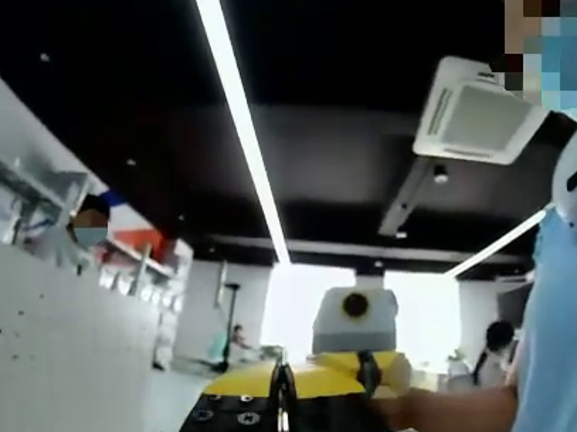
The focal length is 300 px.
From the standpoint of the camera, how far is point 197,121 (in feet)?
8.23

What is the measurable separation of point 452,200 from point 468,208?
0.40 metres

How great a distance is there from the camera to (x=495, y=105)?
5.269ft

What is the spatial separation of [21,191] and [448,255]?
6.07 m

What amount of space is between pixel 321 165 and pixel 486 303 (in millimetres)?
4705

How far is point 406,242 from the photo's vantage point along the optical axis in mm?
4697

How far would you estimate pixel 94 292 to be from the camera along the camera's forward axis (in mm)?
341

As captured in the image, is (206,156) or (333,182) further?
(333,182)

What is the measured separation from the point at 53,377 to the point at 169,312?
4729mm

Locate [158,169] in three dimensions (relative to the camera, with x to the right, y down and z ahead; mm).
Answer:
(-1490, -542, 3201)

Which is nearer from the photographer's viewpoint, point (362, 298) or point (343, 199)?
point (362, 298)

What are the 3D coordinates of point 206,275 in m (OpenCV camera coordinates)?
(-1.577, 1.144, 5.570)

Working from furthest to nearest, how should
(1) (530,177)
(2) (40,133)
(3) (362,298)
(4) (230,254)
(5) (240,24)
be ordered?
(4) (230,254) → (1) (530,177) → (2) (40,133) → (5) (240,24) → (3) (362,298)

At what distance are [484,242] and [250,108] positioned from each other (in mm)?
4471

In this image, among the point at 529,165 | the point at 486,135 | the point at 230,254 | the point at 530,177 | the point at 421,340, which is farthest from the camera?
the point at 230,254

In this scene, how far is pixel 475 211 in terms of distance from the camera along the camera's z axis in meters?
3.55

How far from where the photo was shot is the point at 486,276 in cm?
518.8

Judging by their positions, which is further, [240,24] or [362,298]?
[240,24]

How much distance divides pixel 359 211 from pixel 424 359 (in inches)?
118.85

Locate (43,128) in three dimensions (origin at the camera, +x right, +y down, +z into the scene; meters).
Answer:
(-2.464, -0.908, 2.201)

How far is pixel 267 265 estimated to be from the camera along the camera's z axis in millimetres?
5953

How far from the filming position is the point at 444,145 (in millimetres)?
2075

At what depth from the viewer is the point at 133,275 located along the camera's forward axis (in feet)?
11.73
